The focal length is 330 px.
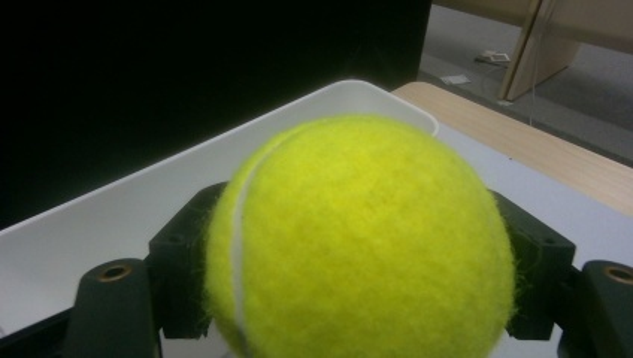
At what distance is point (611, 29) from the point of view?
3.960 ft

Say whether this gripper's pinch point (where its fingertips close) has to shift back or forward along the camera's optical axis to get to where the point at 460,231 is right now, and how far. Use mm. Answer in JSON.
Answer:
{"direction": "back", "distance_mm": 54}

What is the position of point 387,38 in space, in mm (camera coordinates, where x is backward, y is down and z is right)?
(-1288, -561, 284)

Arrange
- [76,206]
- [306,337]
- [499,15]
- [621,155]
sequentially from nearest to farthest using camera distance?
1. [306,337]
2. [76,206]
3. [621,155]
4. [499,15]

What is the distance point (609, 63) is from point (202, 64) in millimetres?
2153

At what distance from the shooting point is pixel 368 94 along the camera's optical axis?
263 mm

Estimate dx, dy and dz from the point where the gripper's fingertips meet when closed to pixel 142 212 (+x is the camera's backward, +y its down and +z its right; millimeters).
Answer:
(-99, 16, -122)

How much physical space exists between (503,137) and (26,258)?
0.450 m

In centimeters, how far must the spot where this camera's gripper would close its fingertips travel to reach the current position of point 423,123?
14.0

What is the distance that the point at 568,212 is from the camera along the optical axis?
27.3 cm

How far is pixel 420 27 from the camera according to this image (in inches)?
47.50

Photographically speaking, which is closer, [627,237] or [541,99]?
[627,237]

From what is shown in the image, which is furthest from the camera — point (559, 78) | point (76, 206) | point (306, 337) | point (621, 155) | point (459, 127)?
point (559, 78)

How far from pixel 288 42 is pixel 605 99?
155.5 centimetres

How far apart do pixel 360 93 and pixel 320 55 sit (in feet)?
3.654

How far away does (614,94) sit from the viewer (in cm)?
158.1

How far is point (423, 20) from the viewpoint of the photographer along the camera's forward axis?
1190 mm

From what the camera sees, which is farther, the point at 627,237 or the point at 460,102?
the point at 460,102

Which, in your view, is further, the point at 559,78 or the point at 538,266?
the point at 559,78

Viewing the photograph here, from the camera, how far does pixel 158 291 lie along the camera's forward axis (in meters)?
0.065

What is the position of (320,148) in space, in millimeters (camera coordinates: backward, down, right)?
(-62, -6, 1)

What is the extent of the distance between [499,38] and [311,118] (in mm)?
2383

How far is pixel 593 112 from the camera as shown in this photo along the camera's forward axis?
149.2 cm

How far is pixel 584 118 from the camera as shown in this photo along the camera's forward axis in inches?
57.79

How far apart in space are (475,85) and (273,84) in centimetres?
113.0

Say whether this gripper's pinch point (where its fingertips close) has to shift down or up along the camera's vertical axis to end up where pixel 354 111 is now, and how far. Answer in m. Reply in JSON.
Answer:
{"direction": "up", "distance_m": 0.065}

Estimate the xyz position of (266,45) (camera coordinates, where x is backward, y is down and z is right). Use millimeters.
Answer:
(-1102, -454, -168)
